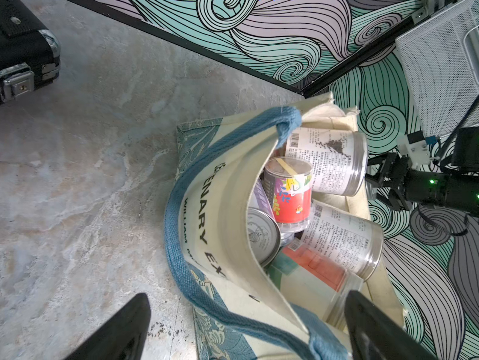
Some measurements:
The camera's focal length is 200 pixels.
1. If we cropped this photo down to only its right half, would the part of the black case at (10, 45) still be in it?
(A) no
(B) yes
(A) no
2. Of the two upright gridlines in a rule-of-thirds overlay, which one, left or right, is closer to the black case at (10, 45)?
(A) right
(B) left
(B) left
